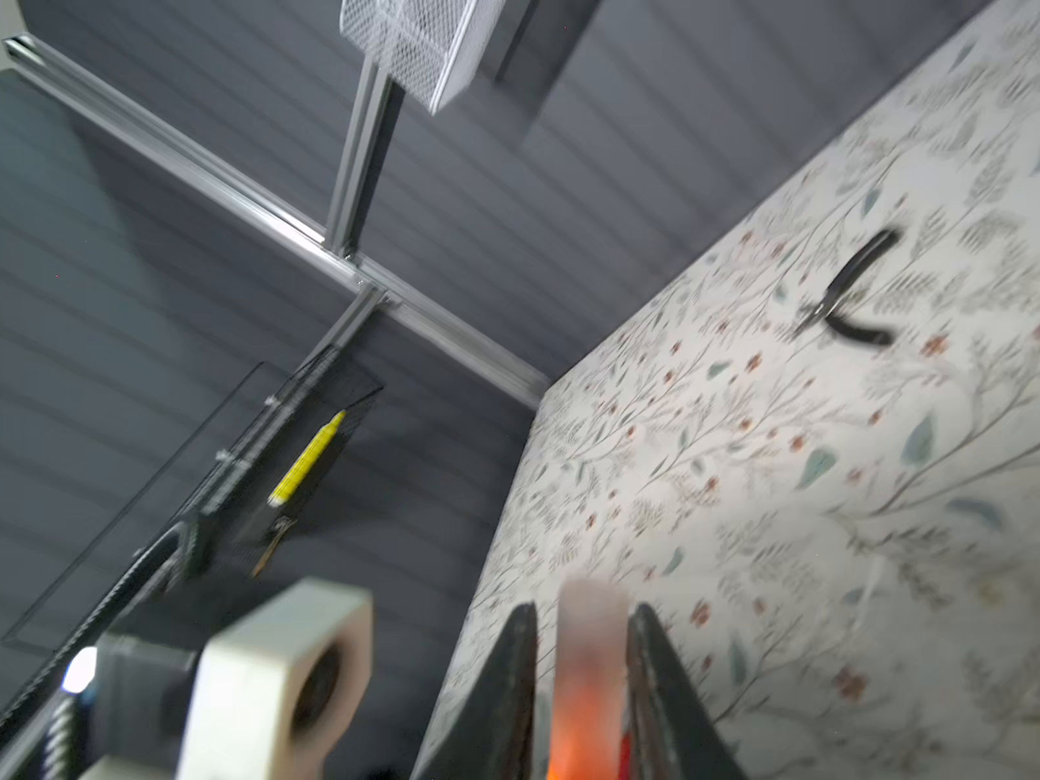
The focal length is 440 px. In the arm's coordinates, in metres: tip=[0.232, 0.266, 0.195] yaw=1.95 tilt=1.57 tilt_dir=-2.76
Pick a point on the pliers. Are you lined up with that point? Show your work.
Pliers: pixel (816, 312)
Where the gripper would land if lowered vertically: (579, 630)
Gap right in the image ≈ 0.096 m
Gap up in the image ≈ 0.268 m
Image right, in the arm's axes = (cos(yaw), sin(yaw)) = (cos(1.95), sin(1.95)) = (-0.370, 0.929)
Image up, in the arm's axes = (-sin(yaw), cos(yaw)) = (-0.929, -0.370)
Move = gap right × image right + gap up × image up = 0.096 × (-0.370, 0.929) + 0.268 × (-0.929, -0.370) = (-0.284, -0.010) m
Target = tip + move = (0.232, 0.266) + (-0.284, -0.010) = (-0.052, 0.256) m
Length of the move = √((-0.284)² + (-0.010)²) = 0.284 m
Lined up (within 0.02 m)? 0.284 ≥ 0.02, so no
